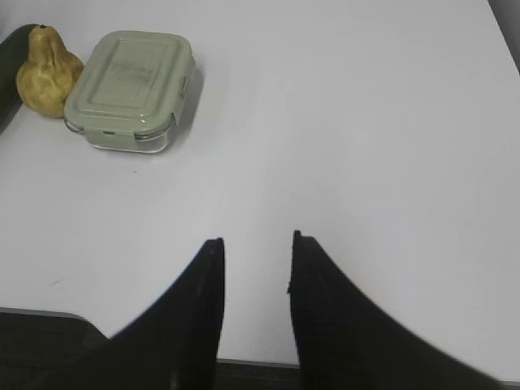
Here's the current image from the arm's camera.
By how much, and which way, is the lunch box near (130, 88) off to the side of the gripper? Left 117mm.
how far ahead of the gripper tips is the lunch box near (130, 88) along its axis Roughly 288mm.
